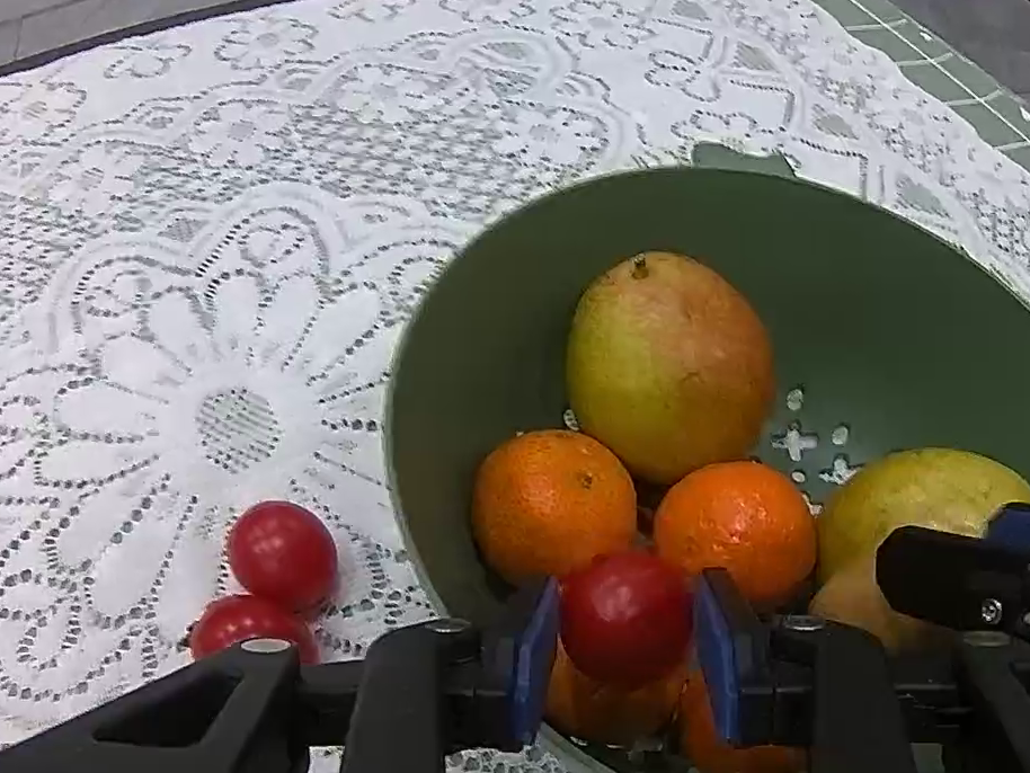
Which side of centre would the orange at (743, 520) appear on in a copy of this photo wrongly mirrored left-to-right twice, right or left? Right
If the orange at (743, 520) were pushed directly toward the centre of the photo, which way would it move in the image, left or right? Left
